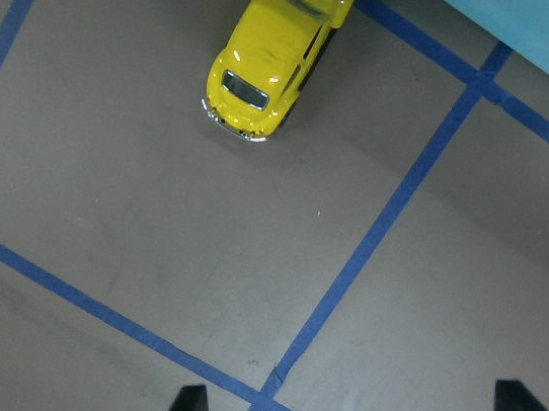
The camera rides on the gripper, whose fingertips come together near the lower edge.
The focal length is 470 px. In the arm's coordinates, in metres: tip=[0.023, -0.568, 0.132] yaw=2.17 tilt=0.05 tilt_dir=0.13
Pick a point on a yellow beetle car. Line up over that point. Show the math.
Yellow beetle car: at (285, 29)
Where the gripper would land: (338, 285)
Offset right in the picture ≈ -0.025 m
Offset up in the picture ≈ 0.142 m
Picture right, in the arm's axes = (cos(yaw), sin(yaw)) = (cos(2.17), sin(2.17)) = (-0.564, 0.826)
Picture up, in the arm's axes = (-sin(yaw), cos(yaw)) = (-0.826, -0.564)
Move = offset right × picture right + offset up × picture up = -0.025 × (-0.564, 0.826) + 0.142 × (-0.826, -0.564) = (-0.103, -0.101) m
New position = tip + move = (0.023, -0.568) + (-0.103, -0.101) = (-0.080, -0.669) m
Distance to move = √((-0.103)² + (-0.101)²) = 0.144 m
Already lined up (within 0.02 m)? 0.144 ≥ 0.02, so no
